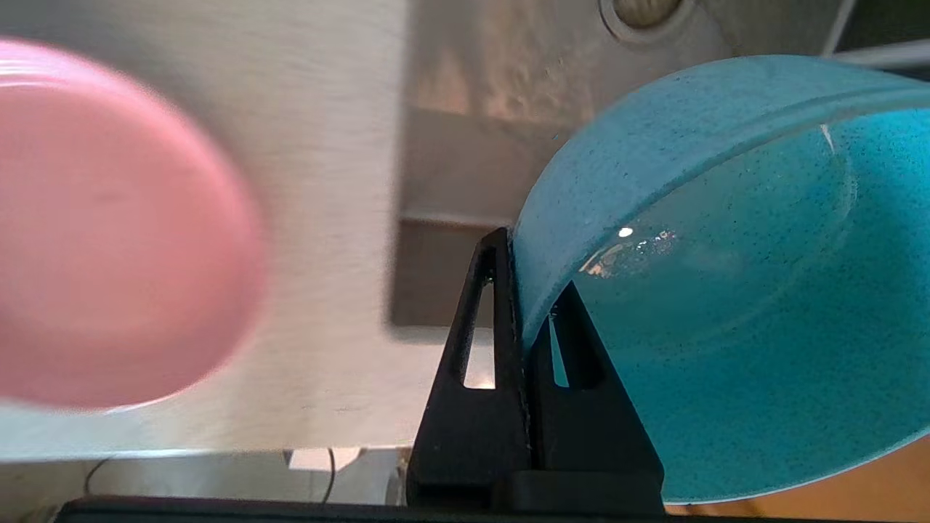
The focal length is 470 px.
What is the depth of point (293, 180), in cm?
27.3
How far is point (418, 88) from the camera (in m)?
0.473
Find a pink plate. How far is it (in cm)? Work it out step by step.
Position in the image: (134, 253)
Endpoints: (132, 80), (132, 404)
Size in the image = 404 - 80 = 324 px
True size ≈ 18.0 cm
Distance = focal length * true size / size in the image = 470 * 18.0 / 324 = 26.1 cm
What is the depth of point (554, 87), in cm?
50.0
